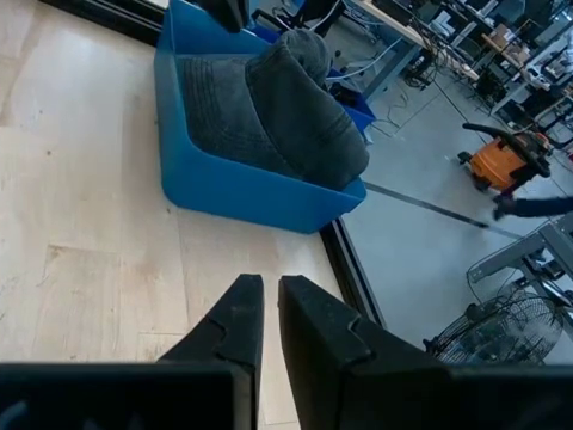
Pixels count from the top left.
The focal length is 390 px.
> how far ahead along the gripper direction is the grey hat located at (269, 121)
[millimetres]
282
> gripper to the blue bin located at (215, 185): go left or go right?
left
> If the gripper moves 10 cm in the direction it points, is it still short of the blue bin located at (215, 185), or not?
Yep
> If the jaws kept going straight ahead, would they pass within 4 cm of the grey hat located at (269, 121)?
Yep
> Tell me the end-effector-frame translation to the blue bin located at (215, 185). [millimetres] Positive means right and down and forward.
-25, 31, 212
